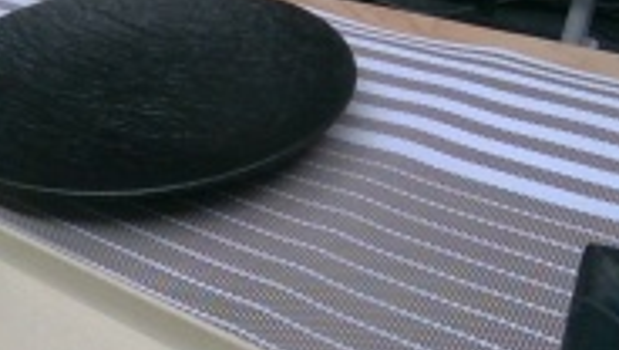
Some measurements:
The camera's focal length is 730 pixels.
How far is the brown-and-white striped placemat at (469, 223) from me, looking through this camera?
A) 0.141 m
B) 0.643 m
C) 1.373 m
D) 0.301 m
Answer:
D
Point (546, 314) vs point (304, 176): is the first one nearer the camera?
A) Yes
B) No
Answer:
A
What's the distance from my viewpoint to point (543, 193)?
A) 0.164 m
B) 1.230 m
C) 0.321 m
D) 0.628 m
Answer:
C
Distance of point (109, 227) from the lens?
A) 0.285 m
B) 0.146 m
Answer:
A
